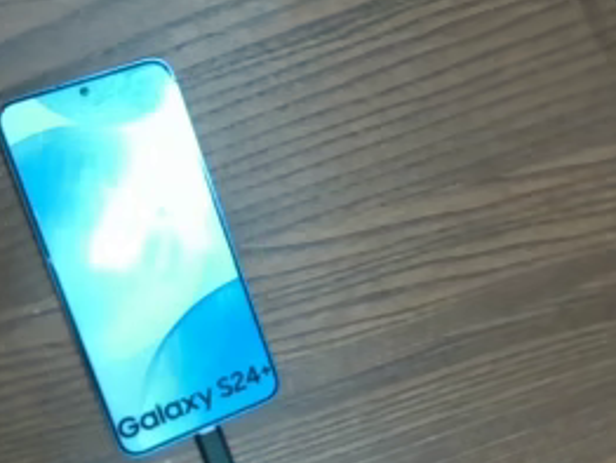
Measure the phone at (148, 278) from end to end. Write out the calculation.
Real size ≈ 15.6 cm
Endpoints: (78, 81), (202, 429)
Size in the image = √((202 − 78)² + (429 − 81)²) = 369 px
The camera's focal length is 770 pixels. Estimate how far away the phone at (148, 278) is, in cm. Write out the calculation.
Depth = focal length × real size ÷ size in the image = 770 × 15.6 ÷ 369 = 32.6 cm
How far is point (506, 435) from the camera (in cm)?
39.0
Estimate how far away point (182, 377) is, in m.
0.329
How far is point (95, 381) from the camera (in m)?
0.322
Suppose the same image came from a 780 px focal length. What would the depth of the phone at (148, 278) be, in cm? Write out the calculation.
Depth = focal length × real size ÷ size in the image = 780 × 15.6 ÷ 369 = 33.0 cm
